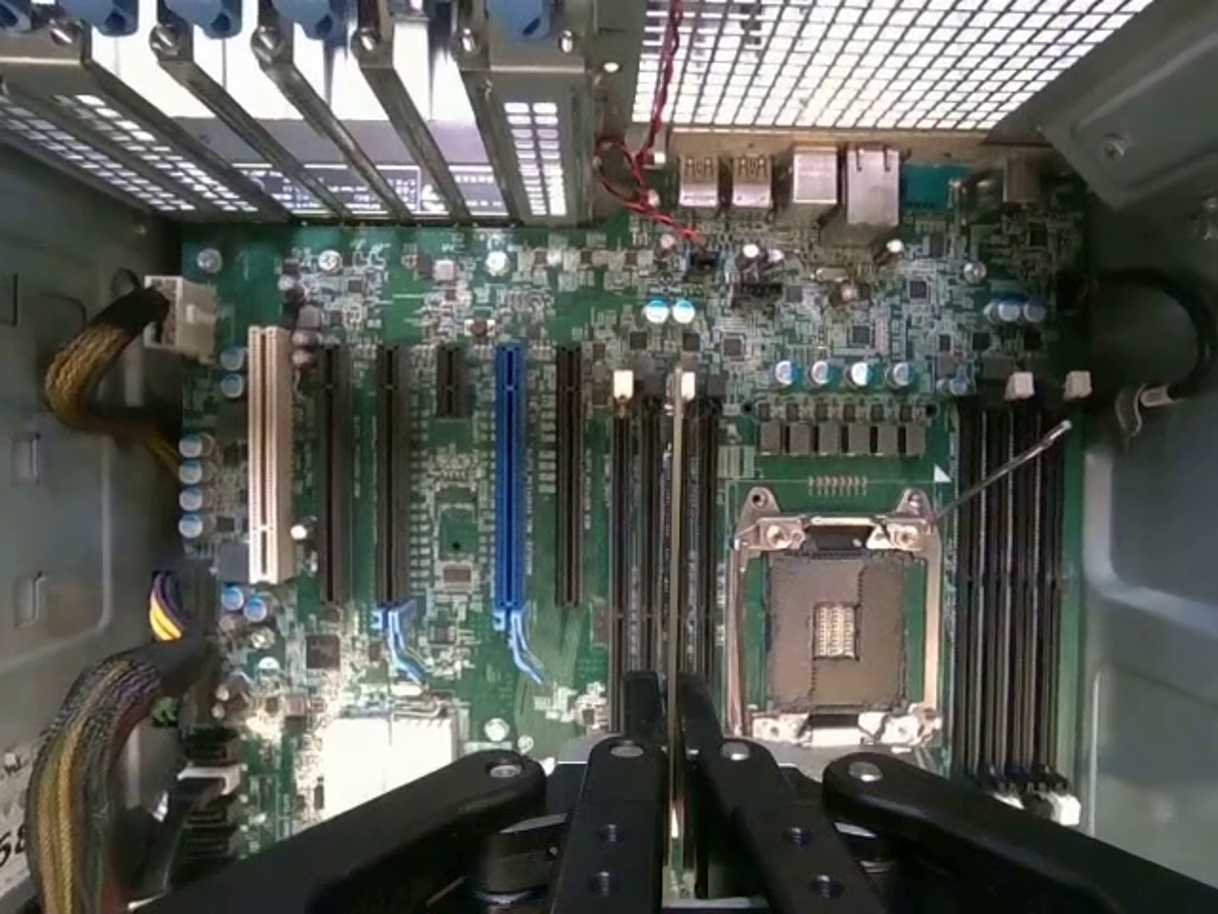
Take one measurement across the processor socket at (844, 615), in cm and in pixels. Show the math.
Physical span ≈ 7.7 cm
Endpoints: (727, 614), (941, 617)
Span in pixels = √((941 - 727)² + (617 - 614)²) = 214 px
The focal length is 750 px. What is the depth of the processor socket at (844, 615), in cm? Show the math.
Depth = focal length · physical span / span in pixels = 750 · 7.7 / 214 = 27.0 cm
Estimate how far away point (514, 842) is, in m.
0.095
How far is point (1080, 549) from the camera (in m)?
0.270
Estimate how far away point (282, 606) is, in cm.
26.3
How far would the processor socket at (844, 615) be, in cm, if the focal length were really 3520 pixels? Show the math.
Depth = focal length · physical span / span in pixels = 3520 · 7.7 / 214 = 126.7 cm
